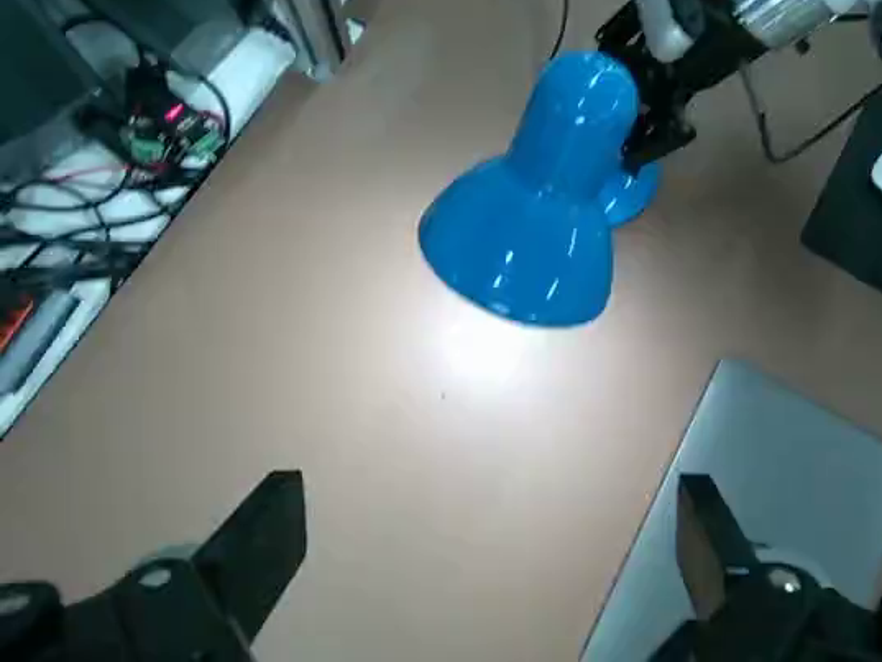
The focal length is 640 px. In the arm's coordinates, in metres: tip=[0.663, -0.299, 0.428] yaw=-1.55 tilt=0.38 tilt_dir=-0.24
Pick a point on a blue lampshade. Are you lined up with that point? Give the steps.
Blue lampshade: at (534, 219)
Where the gripper would land: (478, 449)
Error right in the image ≈ 0.023 m
Error up in the image ≈ 0.118 m
Image right, in the arm's axes = (cos(yaw), sin(yaw)) = (cos(-1.55), sin(-1.55)) = (0.021, -1.000)
Image up, in the arm's axes = (-sin(yaw), cos(yaw)) = (1.000, 0.021)
Move = error right × image right + error up × image up = 0.023 × (0.021, -1.000) + 0.118 × (1.000, 0.021) = (0.118, -0.021) m
New position = tip + move = (0.663, -0.299) + (0.118, -0.021) = (0.781, -0.320) m
Distance to move = √(0.118² + (-0.021)²) = 0.120 m
Lined up (within 0.02 m)? 0.120 ≥ 0.02, so no
